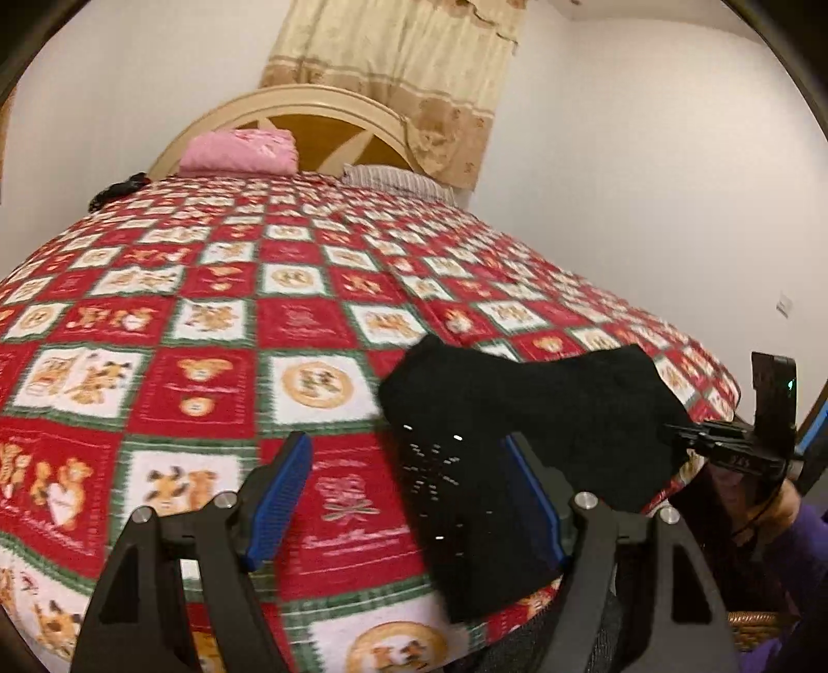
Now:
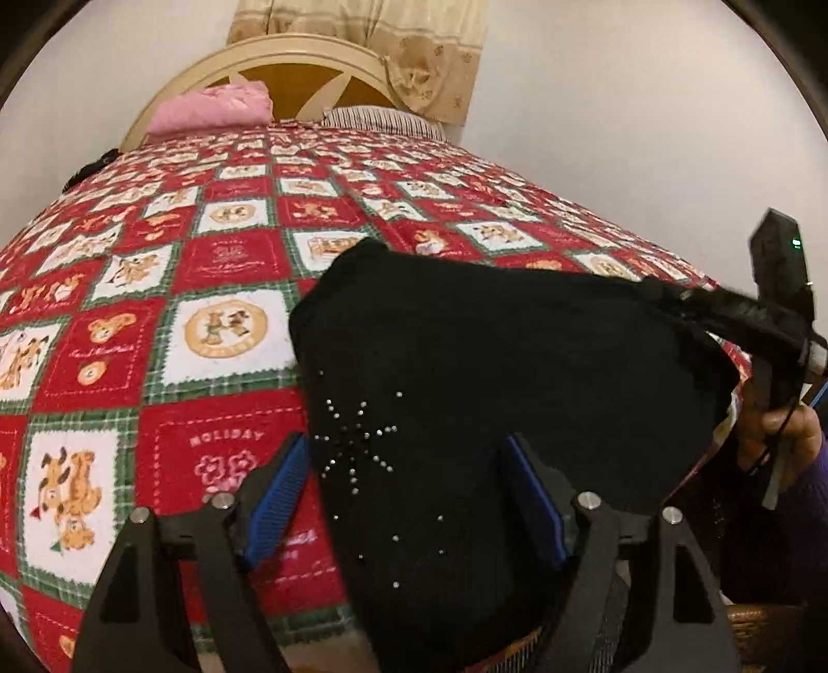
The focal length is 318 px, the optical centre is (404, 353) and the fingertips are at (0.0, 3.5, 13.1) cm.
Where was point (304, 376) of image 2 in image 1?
[390, 426]
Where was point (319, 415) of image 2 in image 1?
[405, 452]
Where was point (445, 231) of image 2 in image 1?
[469, 310]
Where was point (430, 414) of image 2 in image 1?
[484, 453]
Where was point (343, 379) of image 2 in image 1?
[424, 432]
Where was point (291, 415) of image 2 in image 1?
[385, 451]
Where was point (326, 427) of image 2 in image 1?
[412, 460]
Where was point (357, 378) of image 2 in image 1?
[433, 431]
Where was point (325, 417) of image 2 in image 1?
[410, 454]
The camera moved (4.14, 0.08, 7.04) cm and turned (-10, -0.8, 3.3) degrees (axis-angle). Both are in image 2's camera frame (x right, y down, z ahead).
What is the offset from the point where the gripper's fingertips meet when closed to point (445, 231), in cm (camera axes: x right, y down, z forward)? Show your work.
Match in image 1: (469, 310)
Lens distortion: small
Corrected for the turn = (469, 310) rotated by (10, 0.8, -3.3) degrees = (472, 247)
Shift in x = 472 - 445 = 27 px
Pixels from centre = 472 - 404 = 68 px
Depth = (focal length × move right - pixels from centre × move ahead) / shift = (318 × 4.14 - 68 × 7.04) / 27 = (1316.52 - 478.72) / 27 = 837.8 / 27 = 31.0 cm
Right of the camera ≈ 4.2 cm
Down from the camera ≈ -12.7 cm
From the fingertips = (right, down, depth) - fingertips = (4.2, -12.7, 31.0) - (0.0, 3.5, 13.1) = (4.2, -16.2, 17.9) cm
Is that point where the fingertips would close? no
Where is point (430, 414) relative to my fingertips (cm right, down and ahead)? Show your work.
Match in image 1: (484, 453)
Lens distortion: too large to triangulate
Depth ≈ 12.0 cm
Right of the camera = (x - centre x) × depth / focal length = (430 - 404) × 12.0 / 318 = 1.0 cm
Down from the camera = (y - centre y) × depth / focal length = (414 - 353) × 12.0 / 318 = 2.3 cm
From the fingertips = (right, down, depth) - fingertips = (1.0, 2.3, 12.0) - (0.0, 3.5, 13.1) = (1.0, -1.2, -1.1) cm
Is that point where the fingertips would close? maybe
